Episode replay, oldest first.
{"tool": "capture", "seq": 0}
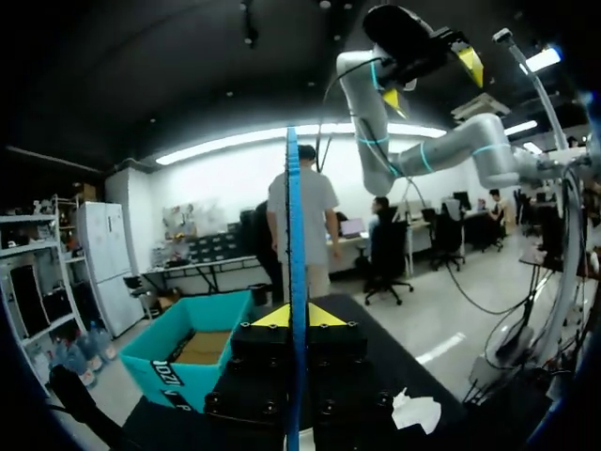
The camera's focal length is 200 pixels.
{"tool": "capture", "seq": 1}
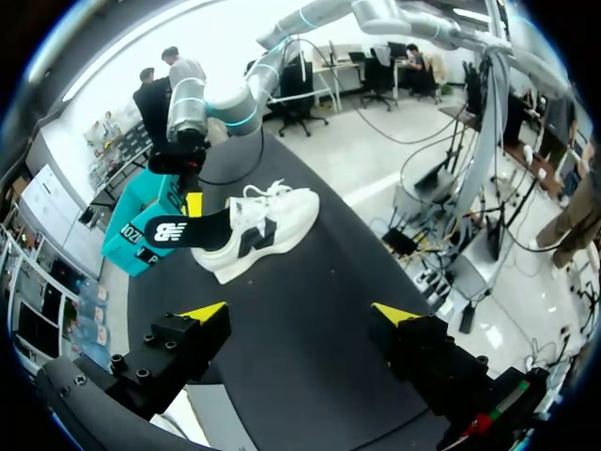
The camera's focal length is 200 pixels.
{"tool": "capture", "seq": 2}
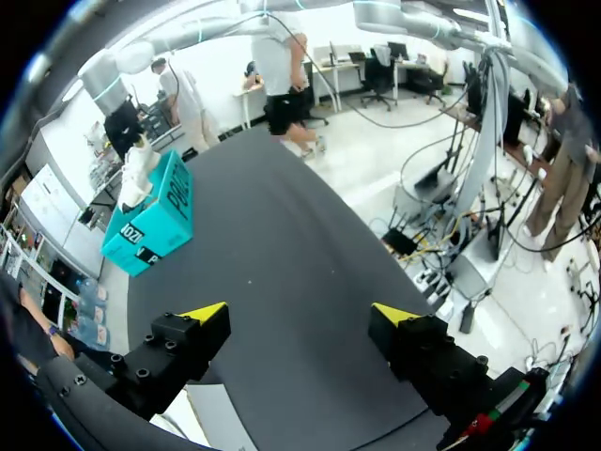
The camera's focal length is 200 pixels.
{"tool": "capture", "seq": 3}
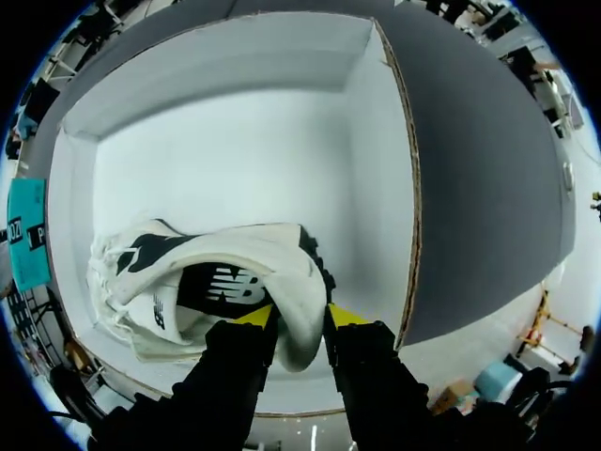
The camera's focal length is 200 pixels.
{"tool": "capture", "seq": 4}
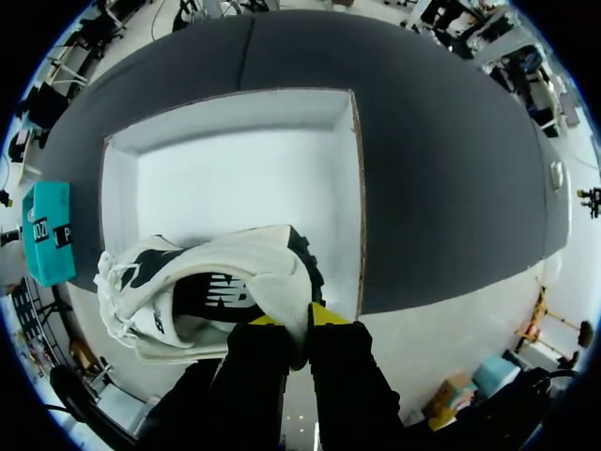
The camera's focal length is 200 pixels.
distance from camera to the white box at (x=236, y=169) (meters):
0.28
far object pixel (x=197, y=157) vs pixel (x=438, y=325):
pixel (x=438, y=325)
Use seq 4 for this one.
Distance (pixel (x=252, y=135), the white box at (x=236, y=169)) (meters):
0.06
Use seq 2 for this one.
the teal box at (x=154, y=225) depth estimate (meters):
0.41
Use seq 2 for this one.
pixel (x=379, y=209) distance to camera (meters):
1.40
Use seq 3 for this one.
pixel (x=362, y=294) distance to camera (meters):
0.18
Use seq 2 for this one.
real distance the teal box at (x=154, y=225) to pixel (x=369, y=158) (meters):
1.90
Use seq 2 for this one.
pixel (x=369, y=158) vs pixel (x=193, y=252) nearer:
pixel (x=193, y=252)
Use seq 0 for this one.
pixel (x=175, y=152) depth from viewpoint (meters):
2.50
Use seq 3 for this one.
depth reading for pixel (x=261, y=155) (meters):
0.18
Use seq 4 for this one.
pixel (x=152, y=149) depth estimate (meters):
0.27
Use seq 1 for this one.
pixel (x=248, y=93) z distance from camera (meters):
0.36
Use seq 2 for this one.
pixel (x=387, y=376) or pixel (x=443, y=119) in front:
pixel (x=387, y=376)
